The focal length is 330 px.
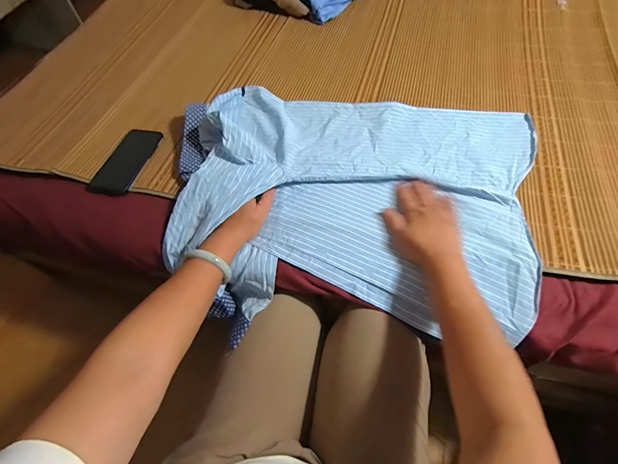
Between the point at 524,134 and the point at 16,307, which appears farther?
the point at 16,307

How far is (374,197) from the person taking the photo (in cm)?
56.2

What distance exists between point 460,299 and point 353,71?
583 mm

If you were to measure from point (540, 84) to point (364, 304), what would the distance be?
2.081 ft

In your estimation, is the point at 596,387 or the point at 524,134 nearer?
the point at 596,387

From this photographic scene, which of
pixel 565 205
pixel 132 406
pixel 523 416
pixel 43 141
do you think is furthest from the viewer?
pixel 43 141

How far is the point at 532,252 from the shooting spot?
1.579ft

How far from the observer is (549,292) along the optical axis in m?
0.47

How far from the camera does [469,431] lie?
31.0 centimetres

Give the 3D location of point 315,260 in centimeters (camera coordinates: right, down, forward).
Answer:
(1.0, 4.5, 51.1)

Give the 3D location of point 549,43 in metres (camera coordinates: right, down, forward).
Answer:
(0.573, -0.449, 0.776)

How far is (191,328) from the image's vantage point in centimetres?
41.3

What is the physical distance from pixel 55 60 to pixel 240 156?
0.66 m

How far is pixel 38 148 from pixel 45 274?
0.55 m

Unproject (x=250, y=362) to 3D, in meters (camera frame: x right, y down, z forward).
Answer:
(-0.085, 0.190, 0.475)

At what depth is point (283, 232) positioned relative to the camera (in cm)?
54.2

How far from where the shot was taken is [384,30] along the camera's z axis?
839 millimetres

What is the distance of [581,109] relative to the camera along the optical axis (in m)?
0.65

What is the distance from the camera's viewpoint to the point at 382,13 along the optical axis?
0.88 m

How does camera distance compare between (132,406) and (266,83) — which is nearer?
(132,406)

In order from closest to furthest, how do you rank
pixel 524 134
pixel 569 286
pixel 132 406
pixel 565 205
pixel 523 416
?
pixel 523 416
pixel 132 406
pixel 569 286
pixel 565 205
pixel 524 134

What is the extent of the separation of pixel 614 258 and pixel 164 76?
964 millimetres

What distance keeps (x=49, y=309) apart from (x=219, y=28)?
0.97 meters
